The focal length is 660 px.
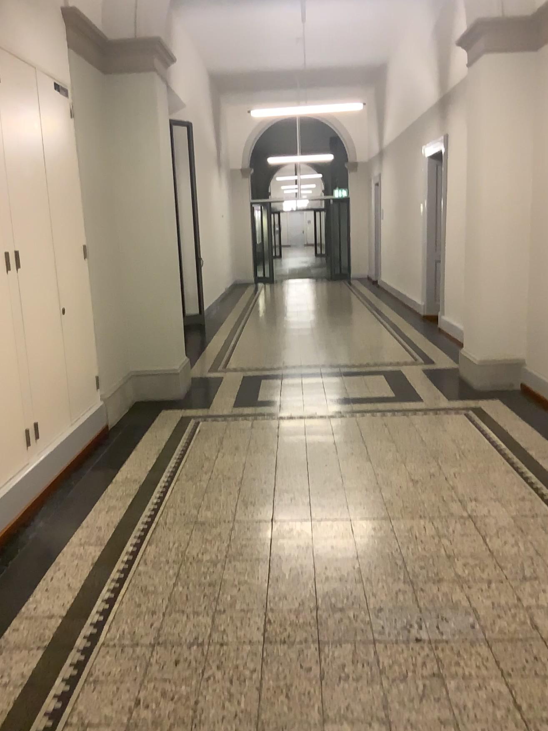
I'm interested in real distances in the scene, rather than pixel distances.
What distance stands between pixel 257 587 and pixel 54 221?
8.70 ft

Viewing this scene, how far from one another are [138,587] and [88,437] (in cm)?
216

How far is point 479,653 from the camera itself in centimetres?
240

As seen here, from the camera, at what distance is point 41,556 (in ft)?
10.5

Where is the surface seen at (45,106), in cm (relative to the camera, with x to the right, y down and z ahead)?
(-142, -160, 404)

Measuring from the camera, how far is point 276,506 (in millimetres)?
3681

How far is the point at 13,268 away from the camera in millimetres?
3551

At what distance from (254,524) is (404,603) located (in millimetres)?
983

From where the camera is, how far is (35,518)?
362 centimetres

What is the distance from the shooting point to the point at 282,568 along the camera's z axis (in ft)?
9.90

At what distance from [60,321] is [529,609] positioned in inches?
125

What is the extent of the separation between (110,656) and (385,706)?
0.99 meters

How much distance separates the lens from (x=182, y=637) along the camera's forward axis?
2532 millimetres

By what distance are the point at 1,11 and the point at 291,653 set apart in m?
3.41

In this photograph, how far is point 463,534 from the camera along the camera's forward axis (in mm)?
3286

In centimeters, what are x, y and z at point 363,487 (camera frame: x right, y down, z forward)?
(52, 71, 391)

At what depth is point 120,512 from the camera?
3658 millimetres

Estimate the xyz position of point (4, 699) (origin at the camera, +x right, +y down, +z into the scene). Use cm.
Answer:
(-89, 111, 222)
